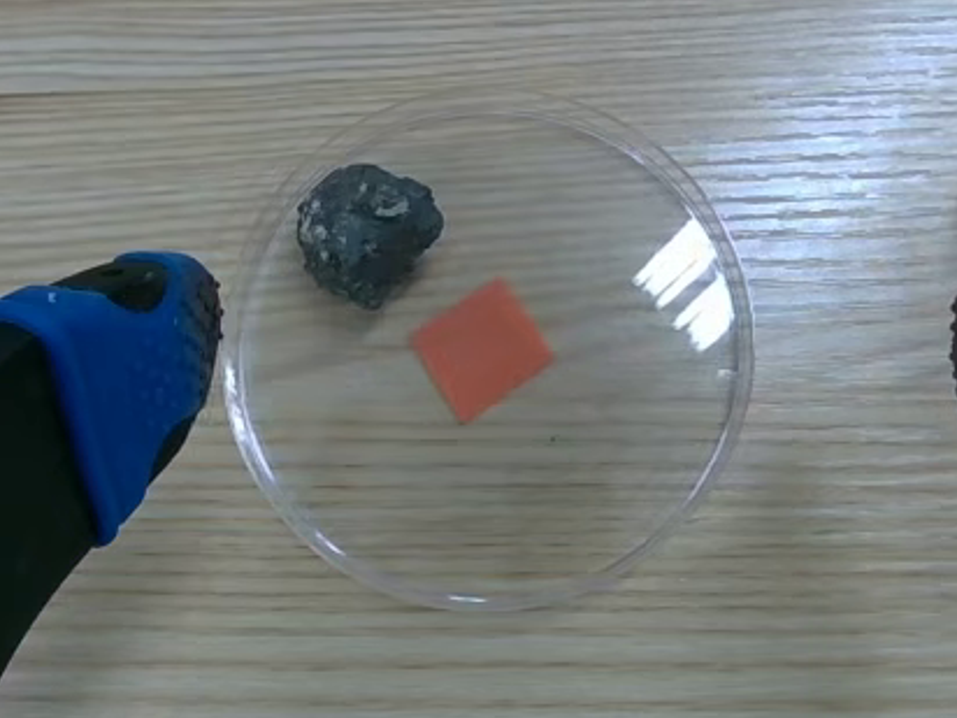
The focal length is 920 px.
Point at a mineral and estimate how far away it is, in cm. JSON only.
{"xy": [370, 233], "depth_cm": 15.4}
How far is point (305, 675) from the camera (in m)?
0.155
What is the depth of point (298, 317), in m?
0.172
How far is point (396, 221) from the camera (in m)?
0.154
